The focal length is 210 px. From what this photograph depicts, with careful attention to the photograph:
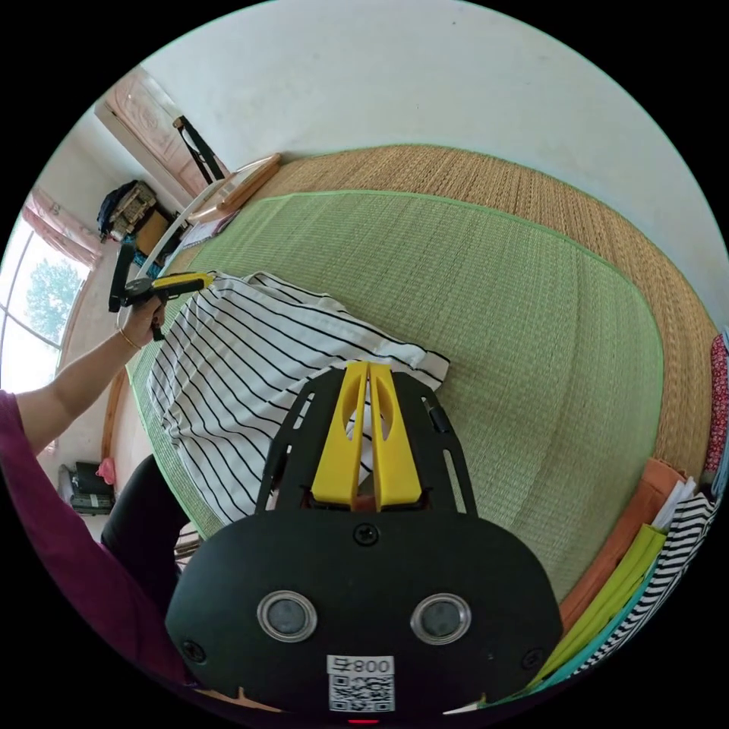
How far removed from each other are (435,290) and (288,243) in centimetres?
34.1

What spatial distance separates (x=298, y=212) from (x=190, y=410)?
507mm

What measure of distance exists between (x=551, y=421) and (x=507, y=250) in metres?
0.259

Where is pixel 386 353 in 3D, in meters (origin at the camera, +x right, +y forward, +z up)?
(0.021, 0.255, 0.024)

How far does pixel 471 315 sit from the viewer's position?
0.255 meters

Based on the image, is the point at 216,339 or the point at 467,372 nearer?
the point at 467,372

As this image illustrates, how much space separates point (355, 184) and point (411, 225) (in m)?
0.251

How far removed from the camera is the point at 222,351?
335 mm

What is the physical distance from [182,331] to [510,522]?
2.272 feet

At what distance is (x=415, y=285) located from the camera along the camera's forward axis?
0.949 feet

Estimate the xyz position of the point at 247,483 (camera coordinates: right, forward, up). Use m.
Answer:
(-0.160, 0.232, -0.144)

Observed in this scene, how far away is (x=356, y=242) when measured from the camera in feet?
1.129

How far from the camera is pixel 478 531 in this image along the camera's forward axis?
0.044 meters

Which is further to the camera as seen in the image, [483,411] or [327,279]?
[327,279]

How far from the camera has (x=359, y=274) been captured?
0.322 m

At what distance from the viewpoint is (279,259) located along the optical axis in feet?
1.281

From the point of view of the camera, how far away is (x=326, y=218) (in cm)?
39.0

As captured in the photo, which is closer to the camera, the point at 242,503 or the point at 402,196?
the point at 242,503

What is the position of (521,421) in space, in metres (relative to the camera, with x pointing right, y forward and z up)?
(0.174, 0.204, -0.055)

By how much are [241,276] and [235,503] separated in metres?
0.456

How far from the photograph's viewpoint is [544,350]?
0.214 meters
